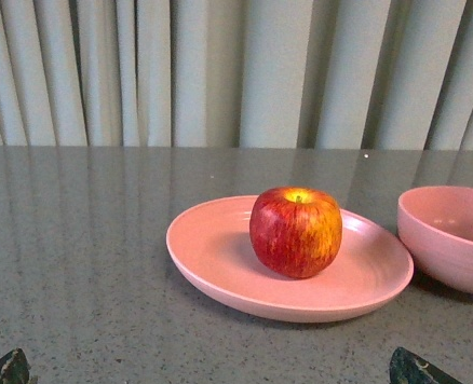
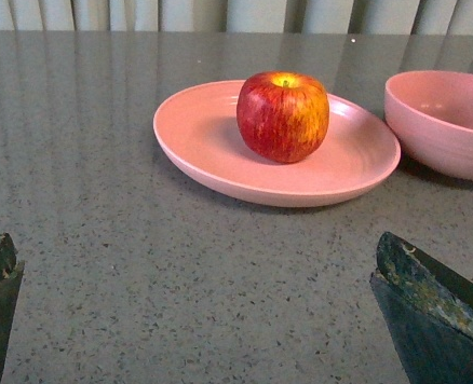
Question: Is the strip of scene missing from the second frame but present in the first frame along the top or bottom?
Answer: Top.

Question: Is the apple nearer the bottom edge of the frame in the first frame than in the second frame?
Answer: Yes.

